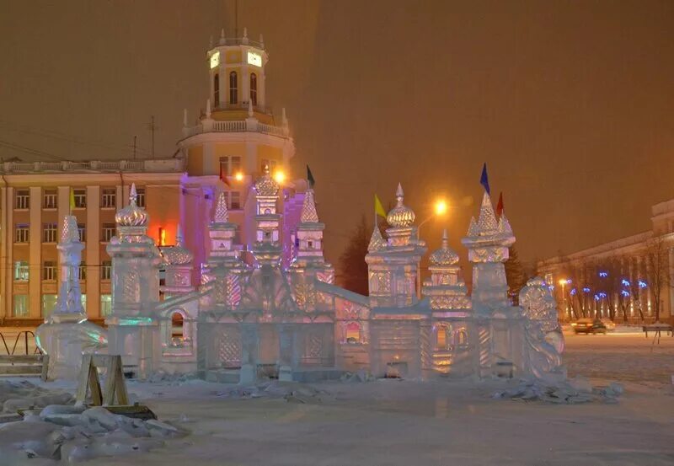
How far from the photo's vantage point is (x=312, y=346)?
2088 cm

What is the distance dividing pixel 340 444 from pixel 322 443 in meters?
0.25

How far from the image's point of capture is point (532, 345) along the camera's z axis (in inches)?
762

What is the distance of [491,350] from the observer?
19.7 m

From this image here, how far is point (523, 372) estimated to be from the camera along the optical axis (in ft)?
63.7

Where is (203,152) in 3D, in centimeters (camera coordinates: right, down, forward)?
(-931, -564, 6103)

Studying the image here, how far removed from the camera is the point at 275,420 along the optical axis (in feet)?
44.4

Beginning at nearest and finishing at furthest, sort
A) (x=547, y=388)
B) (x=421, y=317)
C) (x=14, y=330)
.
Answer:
(x=547, y=388), (x=421, y=317), (x=14, y=330)

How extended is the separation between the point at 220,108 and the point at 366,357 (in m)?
43.1

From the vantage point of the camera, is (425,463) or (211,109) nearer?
(425,463)

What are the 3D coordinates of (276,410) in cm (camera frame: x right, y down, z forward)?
(-101, 297, 1465)

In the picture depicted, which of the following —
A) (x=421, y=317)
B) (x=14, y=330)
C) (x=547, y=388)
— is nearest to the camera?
(x=547, y=388)

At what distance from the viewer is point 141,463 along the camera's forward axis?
10.0 metres

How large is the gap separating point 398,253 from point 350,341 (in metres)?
2.62

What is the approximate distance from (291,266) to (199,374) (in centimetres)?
422

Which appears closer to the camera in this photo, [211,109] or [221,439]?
[221,439]

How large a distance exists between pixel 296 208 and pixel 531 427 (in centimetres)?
5026

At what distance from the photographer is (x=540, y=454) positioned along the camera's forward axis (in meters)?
10.4

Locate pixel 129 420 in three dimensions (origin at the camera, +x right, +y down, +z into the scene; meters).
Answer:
(-2.77, 2.50, 11.66)

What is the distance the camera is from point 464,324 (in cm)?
2014

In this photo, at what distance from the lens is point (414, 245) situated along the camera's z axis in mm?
22516

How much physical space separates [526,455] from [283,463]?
288 centimetres
